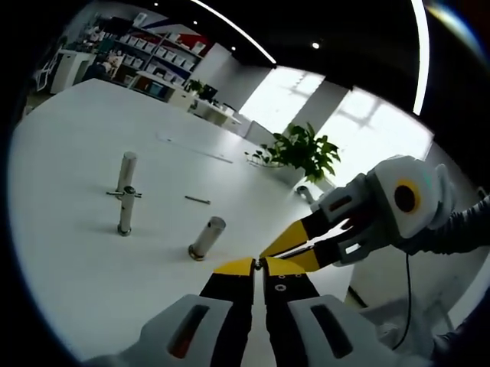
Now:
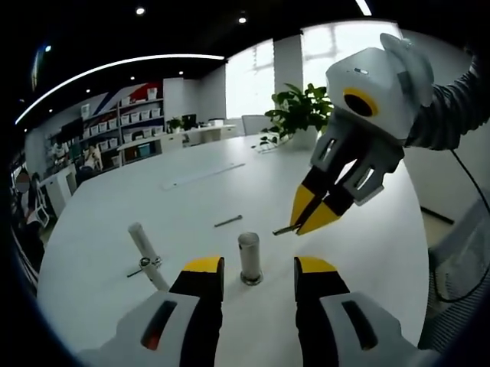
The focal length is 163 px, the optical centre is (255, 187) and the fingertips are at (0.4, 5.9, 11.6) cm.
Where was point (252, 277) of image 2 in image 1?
[198, 253]
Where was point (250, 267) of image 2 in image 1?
[204, 245]
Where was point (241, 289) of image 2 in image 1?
[185, 257]
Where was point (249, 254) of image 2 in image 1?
[212, 234]
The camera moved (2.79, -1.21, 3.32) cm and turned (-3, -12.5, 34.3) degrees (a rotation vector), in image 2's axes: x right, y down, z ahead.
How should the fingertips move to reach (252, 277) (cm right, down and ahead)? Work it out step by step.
In image 1: (198, 253)
Lens distortion: large, but it mostly cancels out here
With the camera's turn undone = (198, 253) rotated by (3, 12.5, -34.3) degrees = (276, 252)
Parallax in y = 252 − 277 = -25 px
Pixels from centre = 252 − 187 = 65 px
Depth = (focal length × move down − pixels from centre × move ahead) / parallax = (163 × (-1.21) − 65 × 3.32) / (-25) = (-197.23 − 215.8) / (-25) = -413.03 / (-25) = 16.5 cm
Right of the camera ≈ -0.4 cm
Down from the camera ≈ 10.4 cm
From the fingertips = (right, down, depth) − fingertips = (-0.4, 10.4, 16.5) − (0.4, 5.9, 11.6) = (-0.8, 4.5, 4.9) cm
Would the fingertips close on that exact spot? no
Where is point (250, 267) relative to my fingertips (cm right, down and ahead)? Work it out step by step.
In image 1: (204, 245)
Lens distortion: small
With the camera's turn undone = (204, 245) rotated by (3, 12.5, -34.3) degrees = (277, 243)
Parallax in x = 277 − 250 = 27 px
Pixels from centre = 277 − 255 = 22 px
Depth = (focal length × move right − pixels from centre × move ahead) / parallax = (163 × 2.79 − 22 × 3.32) / 27 = (454.77 − 73.04) / 27 = 381.73 / 27 = 14.1 cm
Right of the camera ≈ -0.5 cm
Down from the camera ≈ 7.6 cm
From the fingertips = (right, down, depth) − fingertips = (-0.5, 7.6, 14.1) − (0.4, 5.9, 11.6) = (-0.9, 1.7, 2.5) cm
Would the fingertips close on that exact spot? no
